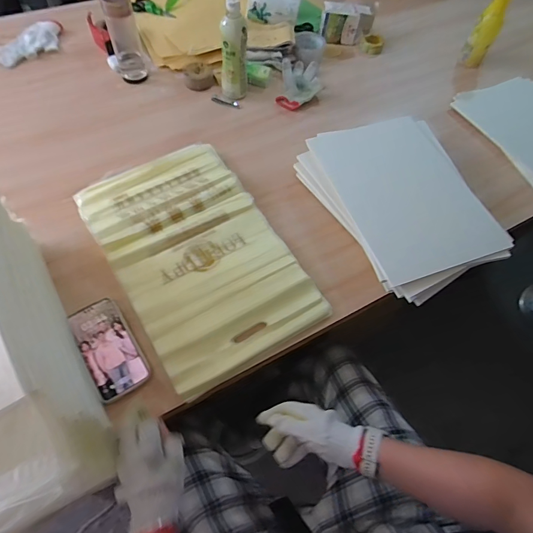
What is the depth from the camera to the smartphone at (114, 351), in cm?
61.5
